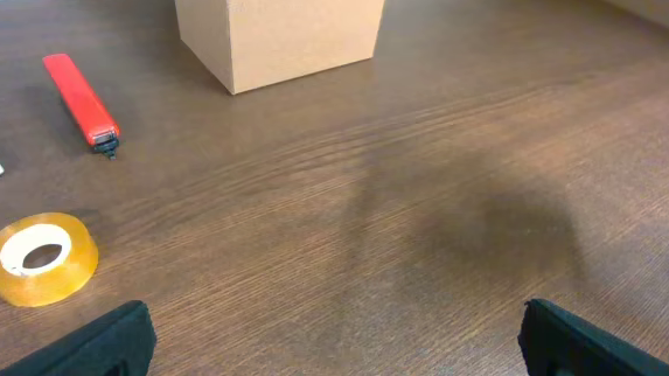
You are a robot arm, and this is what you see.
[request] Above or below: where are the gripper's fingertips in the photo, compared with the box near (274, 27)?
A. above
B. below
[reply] B.
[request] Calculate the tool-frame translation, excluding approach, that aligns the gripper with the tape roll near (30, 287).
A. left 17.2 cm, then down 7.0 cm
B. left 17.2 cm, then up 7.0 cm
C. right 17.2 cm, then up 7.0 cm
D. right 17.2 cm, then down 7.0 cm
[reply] A.
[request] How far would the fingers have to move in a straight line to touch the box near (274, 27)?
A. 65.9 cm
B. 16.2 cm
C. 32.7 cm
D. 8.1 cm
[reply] C.
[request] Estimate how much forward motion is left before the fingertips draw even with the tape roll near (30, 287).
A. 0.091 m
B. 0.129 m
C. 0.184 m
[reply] A.
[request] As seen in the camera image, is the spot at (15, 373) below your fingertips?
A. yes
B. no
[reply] A.
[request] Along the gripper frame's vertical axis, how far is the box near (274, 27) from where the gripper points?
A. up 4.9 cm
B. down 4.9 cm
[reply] A.
